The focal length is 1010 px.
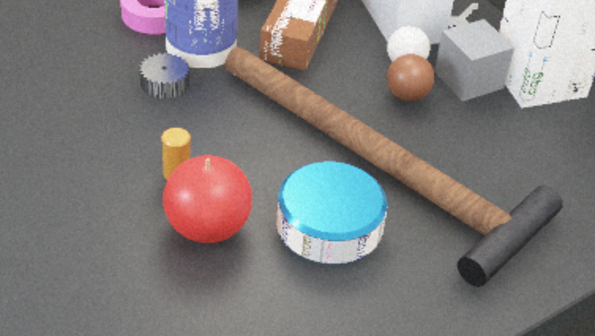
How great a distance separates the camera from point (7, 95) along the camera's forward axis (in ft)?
2.92

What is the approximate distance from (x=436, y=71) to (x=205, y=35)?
21.9 centimetres

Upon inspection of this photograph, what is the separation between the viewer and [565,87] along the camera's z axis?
0.92 metres

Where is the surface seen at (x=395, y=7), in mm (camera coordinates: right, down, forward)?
(92, -151, 949)

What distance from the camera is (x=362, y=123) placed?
0.86m

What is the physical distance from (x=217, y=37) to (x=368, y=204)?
0.790ft

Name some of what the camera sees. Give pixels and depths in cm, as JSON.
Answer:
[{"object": "block", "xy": [474, 59], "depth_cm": 89.5}, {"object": "ball", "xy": [411, 78], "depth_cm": 89.1}, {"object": "gear", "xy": [164, 76], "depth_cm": 89.5}]

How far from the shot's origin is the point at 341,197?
2.548 feet

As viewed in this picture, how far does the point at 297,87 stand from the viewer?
885 mm

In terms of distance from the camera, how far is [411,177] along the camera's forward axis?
82.2 centimetres

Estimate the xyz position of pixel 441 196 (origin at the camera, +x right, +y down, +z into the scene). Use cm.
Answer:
(11.6, 2.3, 80.8)

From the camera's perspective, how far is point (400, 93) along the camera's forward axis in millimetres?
901

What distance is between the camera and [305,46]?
92.4 centimetres
